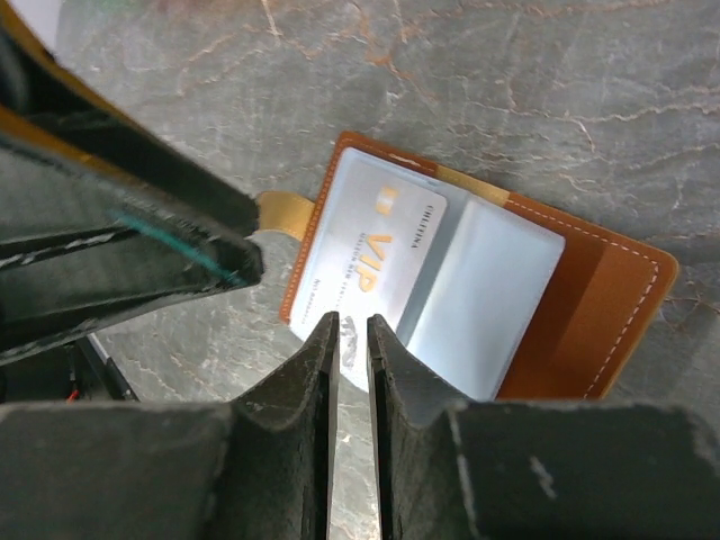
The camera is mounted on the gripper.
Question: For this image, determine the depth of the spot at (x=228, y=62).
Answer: Approx. 11.0 in

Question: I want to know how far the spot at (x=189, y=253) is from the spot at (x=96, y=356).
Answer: Approx. 14.2 in

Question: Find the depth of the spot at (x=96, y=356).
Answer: Approx. 16.2 in

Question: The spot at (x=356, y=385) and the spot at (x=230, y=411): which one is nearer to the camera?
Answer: The spot at (x=230, y=411)

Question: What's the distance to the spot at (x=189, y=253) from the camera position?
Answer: Approx. 4.8 in

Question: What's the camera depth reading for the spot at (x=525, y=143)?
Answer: Approx. 6.4 in

